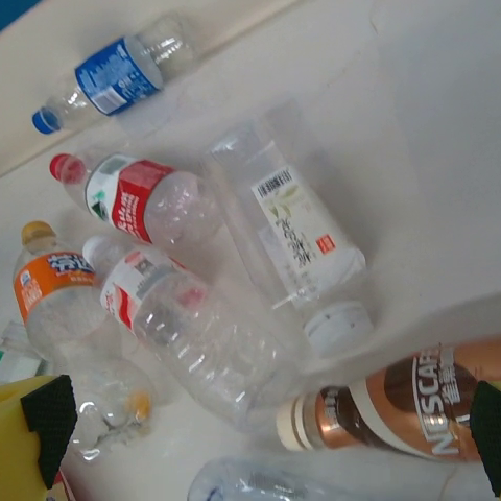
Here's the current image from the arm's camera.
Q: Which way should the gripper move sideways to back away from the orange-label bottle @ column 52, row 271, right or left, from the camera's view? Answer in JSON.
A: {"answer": "right"}
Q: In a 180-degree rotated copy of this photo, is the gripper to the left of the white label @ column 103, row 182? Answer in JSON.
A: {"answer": "yes"}
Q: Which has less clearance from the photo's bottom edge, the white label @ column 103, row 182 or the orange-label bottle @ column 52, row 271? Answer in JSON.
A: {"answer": "the orange-label bottle"}
